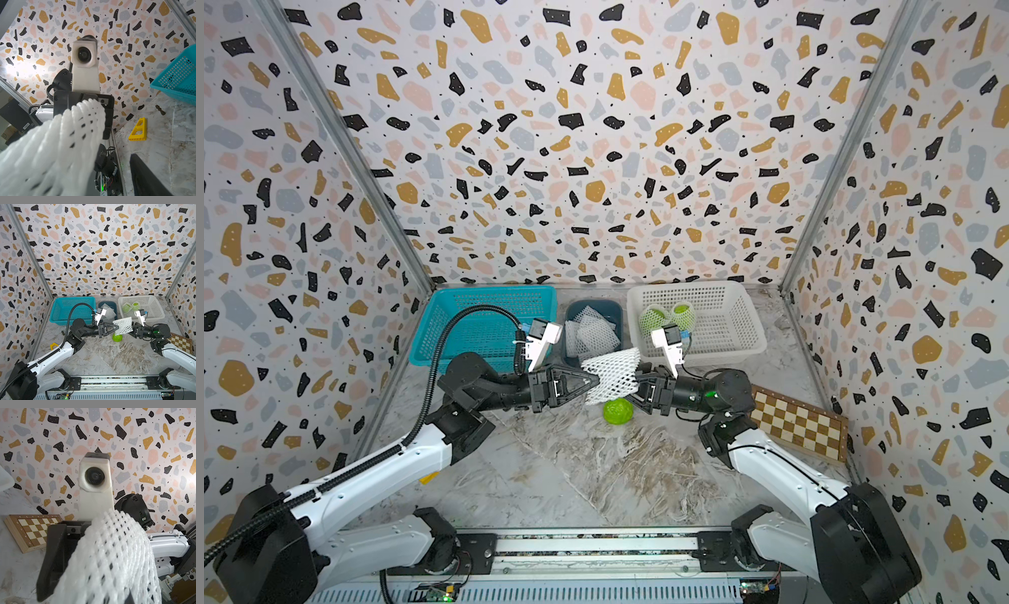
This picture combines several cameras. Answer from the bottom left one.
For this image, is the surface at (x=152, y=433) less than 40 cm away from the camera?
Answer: No.
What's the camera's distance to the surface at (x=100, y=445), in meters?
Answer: 0.65 m.
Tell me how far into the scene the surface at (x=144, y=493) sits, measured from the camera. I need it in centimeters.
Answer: 67 cm.
